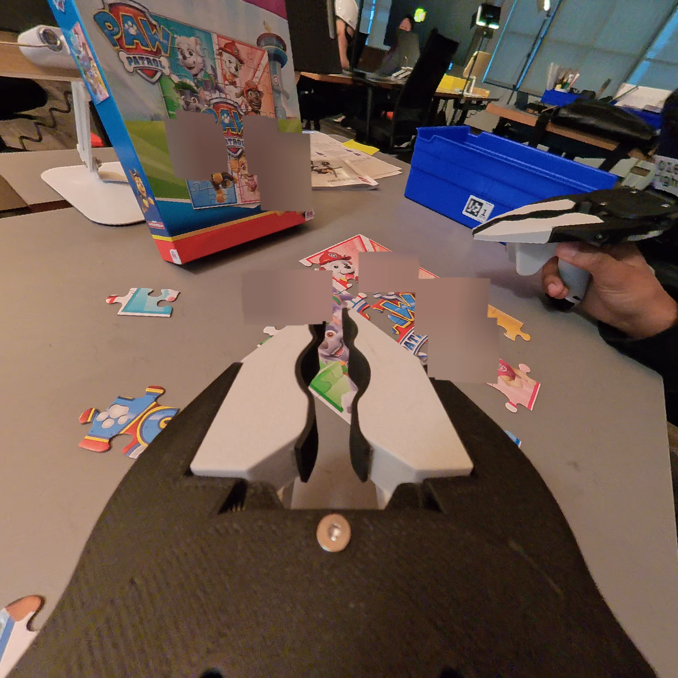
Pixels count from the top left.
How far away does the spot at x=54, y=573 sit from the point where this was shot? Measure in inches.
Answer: 4.8 in
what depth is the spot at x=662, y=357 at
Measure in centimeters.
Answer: 28.4 cm
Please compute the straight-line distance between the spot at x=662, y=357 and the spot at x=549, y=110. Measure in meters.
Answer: 1.503 m
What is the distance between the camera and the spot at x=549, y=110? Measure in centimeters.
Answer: 123.2 cm
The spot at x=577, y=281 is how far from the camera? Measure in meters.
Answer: 0.311 m
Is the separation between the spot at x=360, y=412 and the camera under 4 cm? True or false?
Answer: false
